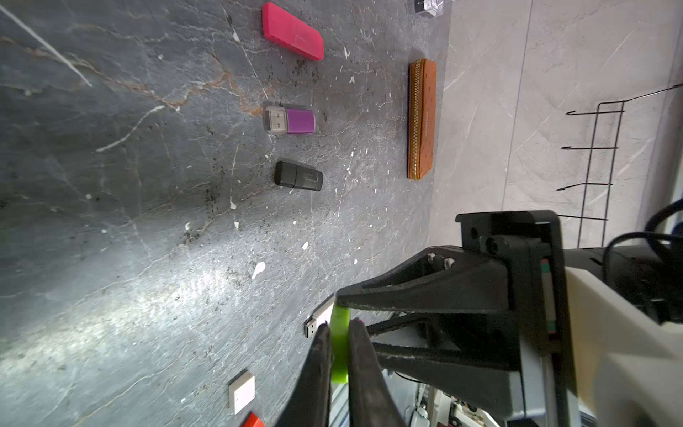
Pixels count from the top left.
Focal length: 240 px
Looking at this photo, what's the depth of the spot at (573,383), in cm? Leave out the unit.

10.1

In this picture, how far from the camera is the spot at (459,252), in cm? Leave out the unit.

13.3

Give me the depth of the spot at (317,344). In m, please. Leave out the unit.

0.082

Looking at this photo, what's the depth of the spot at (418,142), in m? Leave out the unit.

0.422

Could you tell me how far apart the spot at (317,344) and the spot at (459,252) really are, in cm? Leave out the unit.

9.2

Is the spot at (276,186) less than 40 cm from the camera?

Yes

